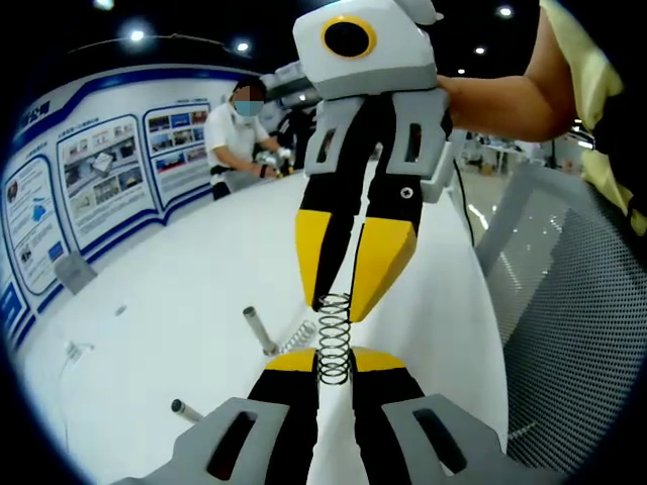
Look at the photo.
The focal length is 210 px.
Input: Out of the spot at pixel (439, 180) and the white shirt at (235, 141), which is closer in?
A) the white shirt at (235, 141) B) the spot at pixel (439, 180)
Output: B
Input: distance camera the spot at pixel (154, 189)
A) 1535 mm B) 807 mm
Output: A
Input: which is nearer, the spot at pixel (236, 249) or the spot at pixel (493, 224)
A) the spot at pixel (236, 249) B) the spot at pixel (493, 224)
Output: B
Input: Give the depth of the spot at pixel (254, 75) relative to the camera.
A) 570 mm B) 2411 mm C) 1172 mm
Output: B
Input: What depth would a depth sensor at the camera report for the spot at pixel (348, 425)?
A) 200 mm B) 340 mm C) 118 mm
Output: C
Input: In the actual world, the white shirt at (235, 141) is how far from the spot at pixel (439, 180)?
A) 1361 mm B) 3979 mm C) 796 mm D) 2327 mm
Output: A
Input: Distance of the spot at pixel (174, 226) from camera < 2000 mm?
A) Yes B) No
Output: A
